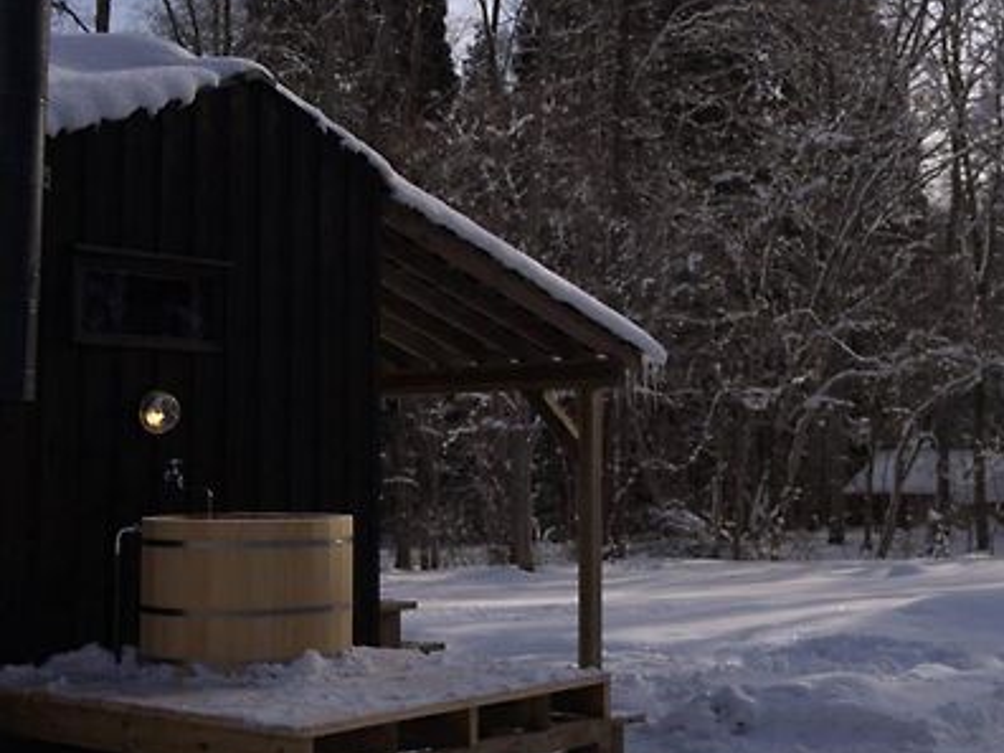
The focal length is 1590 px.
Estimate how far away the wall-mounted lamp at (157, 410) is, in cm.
756.6
